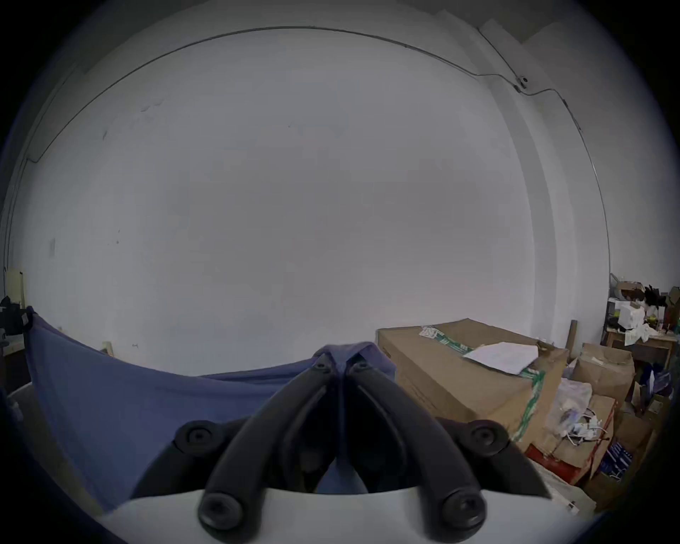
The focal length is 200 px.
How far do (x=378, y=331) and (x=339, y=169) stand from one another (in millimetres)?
747

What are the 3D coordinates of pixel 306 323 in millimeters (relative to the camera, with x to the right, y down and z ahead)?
(-138, 214, 815)

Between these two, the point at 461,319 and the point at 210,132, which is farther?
the point at 461,319

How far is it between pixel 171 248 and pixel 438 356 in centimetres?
115.2

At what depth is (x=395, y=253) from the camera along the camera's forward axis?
87.6 centimetres

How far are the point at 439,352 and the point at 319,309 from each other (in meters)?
0.496

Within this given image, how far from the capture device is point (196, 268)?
72.0 cm

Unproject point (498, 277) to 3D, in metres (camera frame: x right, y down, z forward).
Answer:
(0.995, 0.034, 1.014)

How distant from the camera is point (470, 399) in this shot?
32.3 cm

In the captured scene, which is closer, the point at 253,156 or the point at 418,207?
the point at 253,156

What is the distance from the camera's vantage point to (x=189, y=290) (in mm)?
715

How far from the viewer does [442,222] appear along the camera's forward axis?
3.013ft

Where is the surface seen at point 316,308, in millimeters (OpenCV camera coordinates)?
(-96, 148, 821)

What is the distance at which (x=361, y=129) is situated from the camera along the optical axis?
0.829m

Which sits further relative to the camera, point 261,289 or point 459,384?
point 261,289

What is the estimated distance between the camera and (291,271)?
0.799 m

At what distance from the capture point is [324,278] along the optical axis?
82.4cm

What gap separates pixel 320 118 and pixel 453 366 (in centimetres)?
115.7

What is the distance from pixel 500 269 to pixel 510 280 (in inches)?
5.80

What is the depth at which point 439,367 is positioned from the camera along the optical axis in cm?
50.1

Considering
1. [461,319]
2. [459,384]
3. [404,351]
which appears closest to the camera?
[459,384]

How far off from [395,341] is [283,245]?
23.12 inches

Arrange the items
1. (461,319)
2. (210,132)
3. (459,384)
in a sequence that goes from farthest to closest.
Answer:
(461,319) → (210,132) → (459,384)
